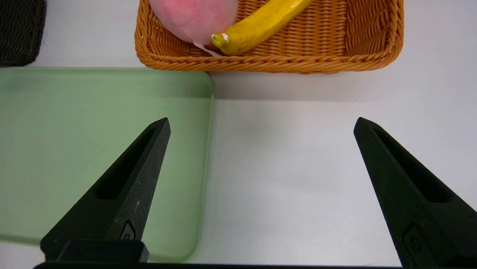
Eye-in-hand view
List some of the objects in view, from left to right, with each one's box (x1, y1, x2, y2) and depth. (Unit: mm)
green tray: [0, 68, 214, 262]; 376 mm
brown wicker basket: [135, 0, 404, 74]; 339 mm
pink plush toy: [149, 0, 238, 45]; 268 mm
yellow banana: [211, 0, 313, 56]; 298 mm

